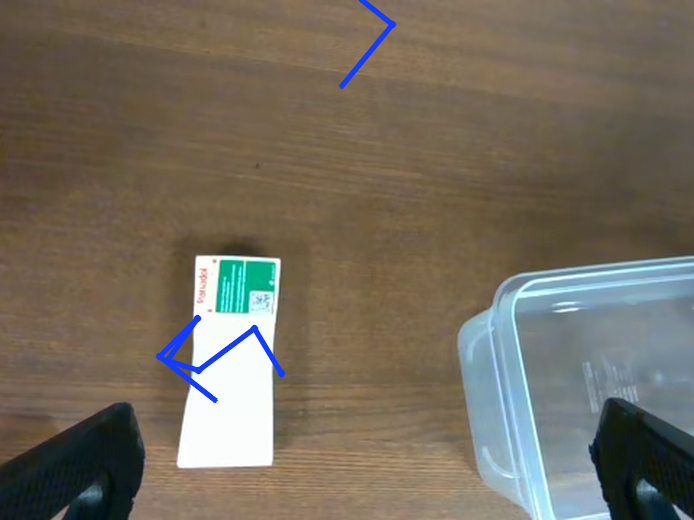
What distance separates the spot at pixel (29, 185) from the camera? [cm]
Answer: Estimated at 32.2 centimetres.
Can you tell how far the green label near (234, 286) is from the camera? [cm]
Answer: The camera is 28.5 centimetres from the green label near (234, 286).
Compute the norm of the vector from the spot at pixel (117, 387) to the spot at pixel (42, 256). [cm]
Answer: Close to 9.9 centimetres.
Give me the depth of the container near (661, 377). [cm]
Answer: I'd say 33.0 centimetres.
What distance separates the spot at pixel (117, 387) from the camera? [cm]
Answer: Close to 29.1 centimetres.
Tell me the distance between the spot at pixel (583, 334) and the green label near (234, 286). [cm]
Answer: Somewhere around 24.8 centimetres.
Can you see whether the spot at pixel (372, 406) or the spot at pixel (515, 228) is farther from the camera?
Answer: The farther one is the spot at pixel (515, 228).
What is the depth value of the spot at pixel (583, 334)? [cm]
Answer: Looks like 33.3 centimetres.
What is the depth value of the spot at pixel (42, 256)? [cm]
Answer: About 30.9 centimetres.
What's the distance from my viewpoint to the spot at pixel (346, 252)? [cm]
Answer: Looks like 33.3 centimetres.
